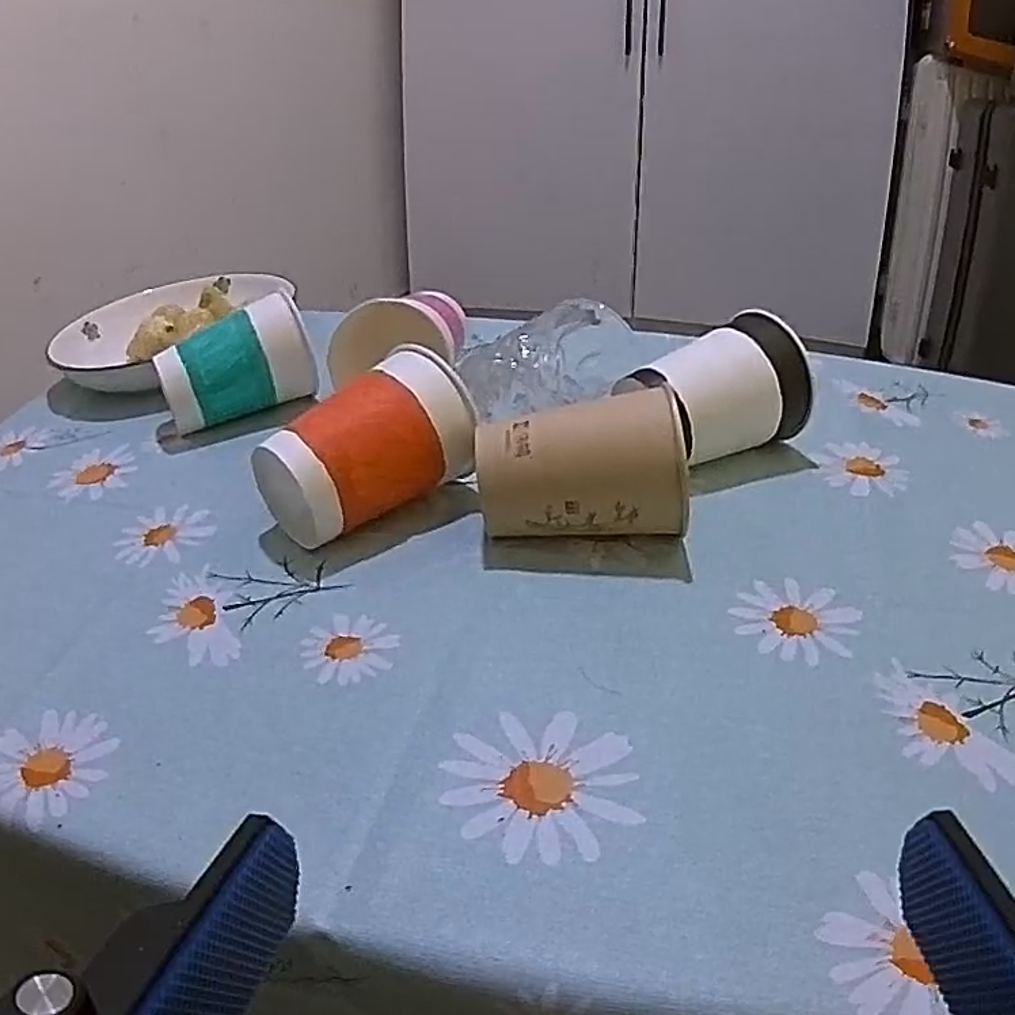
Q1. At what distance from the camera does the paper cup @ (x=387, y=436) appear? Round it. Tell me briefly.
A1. From the viewpoint of this photo, the paper cup @ (x=387, y=436) is 36 centimeters away.

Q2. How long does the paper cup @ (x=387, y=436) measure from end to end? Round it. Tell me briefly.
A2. The overall length of the paper cup @ (x=387, y=436) works out to 11 centimeters.

